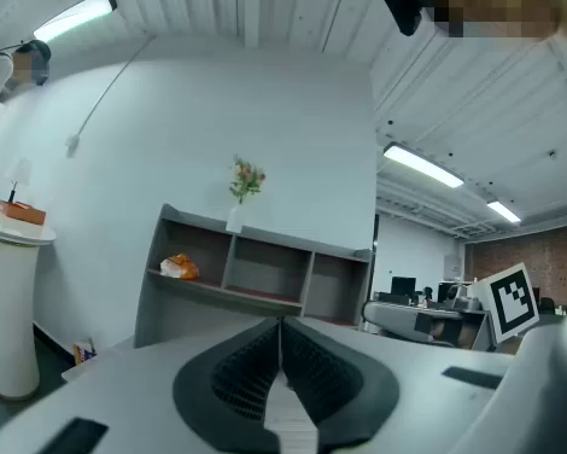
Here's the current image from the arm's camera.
how far away is point 217,201 from point 355,275
(A) 73.7 cm (B) 111.9 cm
A

please estimate depth for point 409,319
(A) 7.8 cm (B) 16.1 cm (C) 33.4 cm
B

Point 440,131 vs point 355,275: is the first one farther from the camera?
(A) Yes (B) No
A

What's the camera depth reading for point 354,262?
(A) 56.4 cm (B) 80.7 cm
B

How much is the distance from point 409,319 to point 354,262?
(A) 108.2 cm (B) 67.7 cm
B

